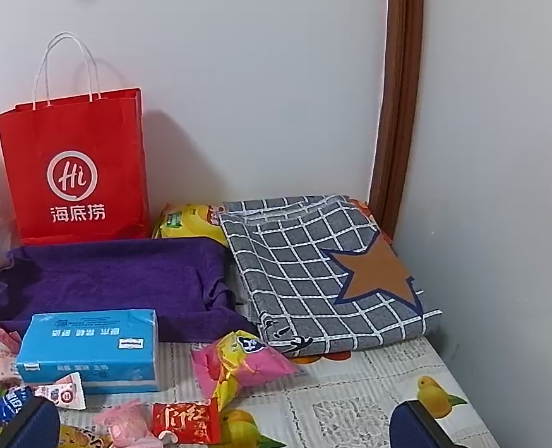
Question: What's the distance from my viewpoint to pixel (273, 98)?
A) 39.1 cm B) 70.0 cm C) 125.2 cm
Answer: B

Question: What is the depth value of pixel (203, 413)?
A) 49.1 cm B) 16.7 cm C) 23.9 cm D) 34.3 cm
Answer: D

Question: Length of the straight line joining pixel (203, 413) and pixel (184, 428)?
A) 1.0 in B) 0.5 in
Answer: A

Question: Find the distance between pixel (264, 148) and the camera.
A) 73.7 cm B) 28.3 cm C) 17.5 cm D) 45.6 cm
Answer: A

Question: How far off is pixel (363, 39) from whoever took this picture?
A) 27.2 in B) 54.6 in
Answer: A

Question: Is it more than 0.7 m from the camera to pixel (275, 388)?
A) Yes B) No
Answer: B

